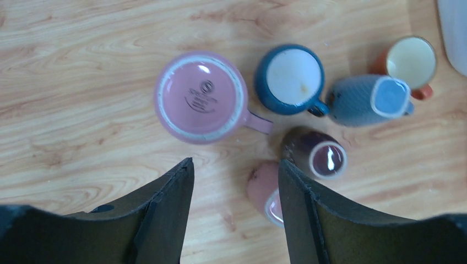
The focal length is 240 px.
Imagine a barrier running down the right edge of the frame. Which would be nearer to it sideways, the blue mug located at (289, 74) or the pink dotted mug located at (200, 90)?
The blue mug
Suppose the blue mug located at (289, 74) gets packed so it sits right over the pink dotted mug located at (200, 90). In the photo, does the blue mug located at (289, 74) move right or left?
Left
